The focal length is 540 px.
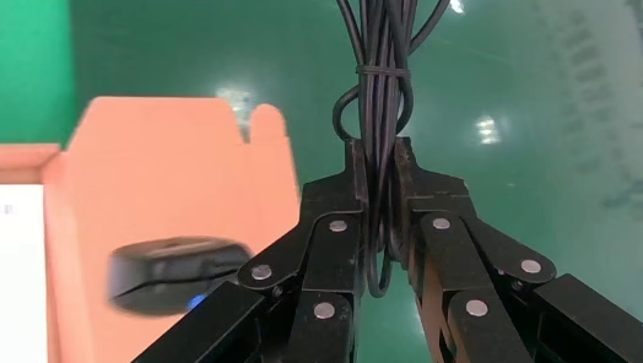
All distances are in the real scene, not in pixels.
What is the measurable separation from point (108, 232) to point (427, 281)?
404mm

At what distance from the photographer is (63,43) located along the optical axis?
52.7 centimetres

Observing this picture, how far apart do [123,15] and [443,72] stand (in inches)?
24.95

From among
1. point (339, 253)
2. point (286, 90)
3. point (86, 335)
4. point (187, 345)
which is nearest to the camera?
point (187, 345)

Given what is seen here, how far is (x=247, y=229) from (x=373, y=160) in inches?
16.43

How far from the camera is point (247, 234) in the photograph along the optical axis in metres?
0.545

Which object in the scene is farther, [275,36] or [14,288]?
[275,36]

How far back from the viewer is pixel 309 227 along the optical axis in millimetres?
118

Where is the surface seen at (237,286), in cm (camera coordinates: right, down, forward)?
(-1.5, 1.9, 10.0)

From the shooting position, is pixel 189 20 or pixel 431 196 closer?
pixel 431 196

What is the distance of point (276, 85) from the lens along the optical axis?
70.7cm

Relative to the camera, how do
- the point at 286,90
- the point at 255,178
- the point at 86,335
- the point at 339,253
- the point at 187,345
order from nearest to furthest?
the point at 187,345 → the point at 339,253 → the point at 86,335 → the point at 255,178 → the point at 286,90

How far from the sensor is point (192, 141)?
0.529 m

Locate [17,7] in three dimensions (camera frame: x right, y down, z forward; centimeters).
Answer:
(-28.5, -16.4, 50.5)

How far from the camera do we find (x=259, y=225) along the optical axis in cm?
55.9

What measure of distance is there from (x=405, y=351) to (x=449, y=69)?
21.87 inches

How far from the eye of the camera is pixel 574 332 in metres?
0.088

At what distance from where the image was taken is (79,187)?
0.450 metres

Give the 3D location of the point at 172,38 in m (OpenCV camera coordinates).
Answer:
(-0.170, -0.165, 0.613)

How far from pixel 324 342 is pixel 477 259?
3.6 cm

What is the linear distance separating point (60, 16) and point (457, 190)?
0.523 m

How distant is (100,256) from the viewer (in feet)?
1.476
